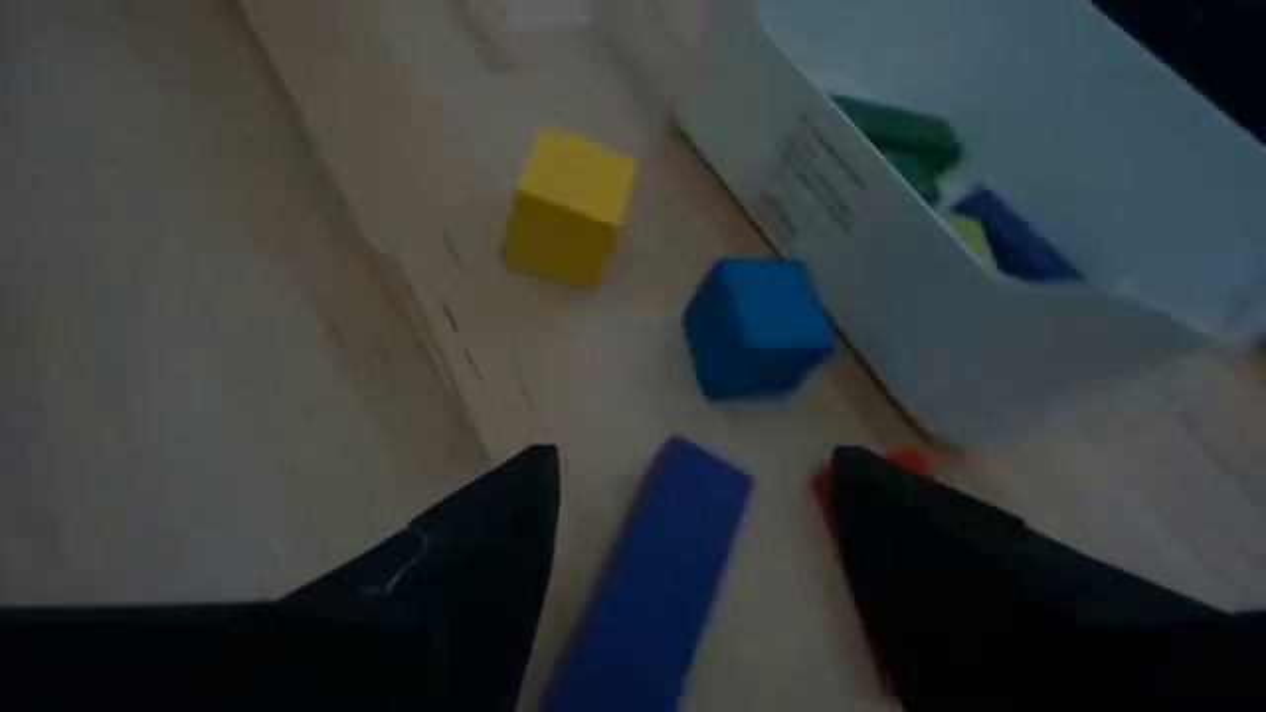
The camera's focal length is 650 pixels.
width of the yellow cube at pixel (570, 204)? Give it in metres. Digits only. 0.030
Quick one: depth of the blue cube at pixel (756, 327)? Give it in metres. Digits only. 0.169
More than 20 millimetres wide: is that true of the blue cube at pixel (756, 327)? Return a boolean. true
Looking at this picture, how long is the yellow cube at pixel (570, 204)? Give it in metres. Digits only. 0.042
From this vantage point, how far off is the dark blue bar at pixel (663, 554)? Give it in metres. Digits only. 0.142
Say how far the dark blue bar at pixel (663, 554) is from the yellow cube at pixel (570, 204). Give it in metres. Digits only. 0.092
